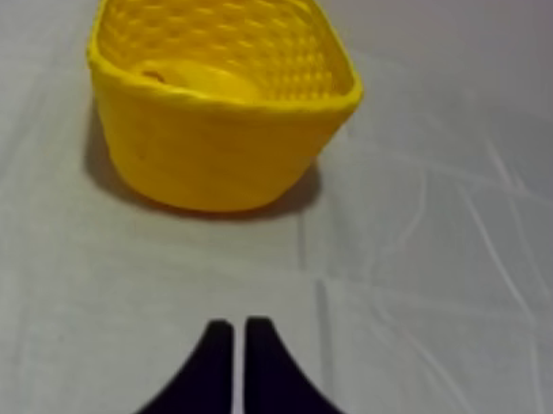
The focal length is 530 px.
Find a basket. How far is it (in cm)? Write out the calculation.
Position in the image: (209, 160)
Edge pixels: (94, 97), (362, 97)
Span in pixels = 362 − 94 = 268 px
True span ≈ 16.3 cm
Depth = focal length × true span / span in pixels = 530 × 16.3 / 268 = 32.2 cm
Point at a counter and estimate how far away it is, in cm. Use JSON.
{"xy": [496, 281], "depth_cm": 40.8}
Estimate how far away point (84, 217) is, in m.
0.33
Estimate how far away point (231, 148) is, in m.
0.31
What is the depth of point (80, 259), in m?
0.31
